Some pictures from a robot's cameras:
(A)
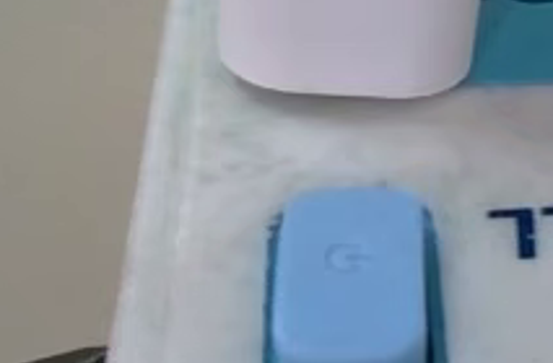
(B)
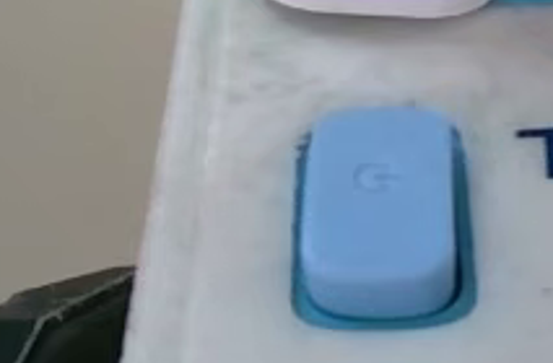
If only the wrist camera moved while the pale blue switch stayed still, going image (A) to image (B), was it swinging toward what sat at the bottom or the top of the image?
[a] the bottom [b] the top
[a] the bottom
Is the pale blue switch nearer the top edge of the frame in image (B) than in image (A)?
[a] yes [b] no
[a] yes
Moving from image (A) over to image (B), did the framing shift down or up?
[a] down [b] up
[a] down
